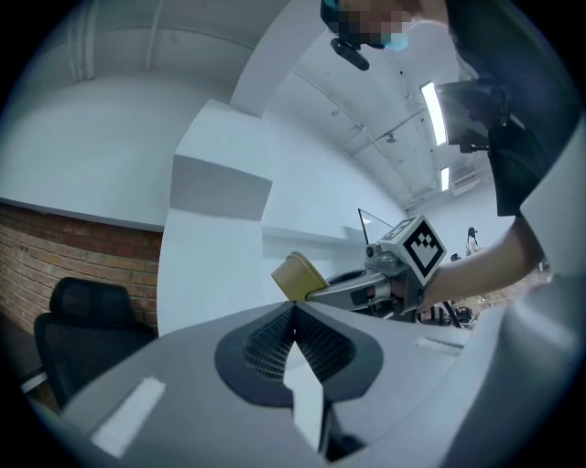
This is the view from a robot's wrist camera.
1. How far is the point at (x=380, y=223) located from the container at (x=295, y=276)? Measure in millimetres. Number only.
1493
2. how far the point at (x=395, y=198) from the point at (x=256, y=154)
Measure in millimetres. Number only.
4277
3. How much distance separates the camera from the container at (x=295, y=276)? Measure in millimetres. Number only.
191
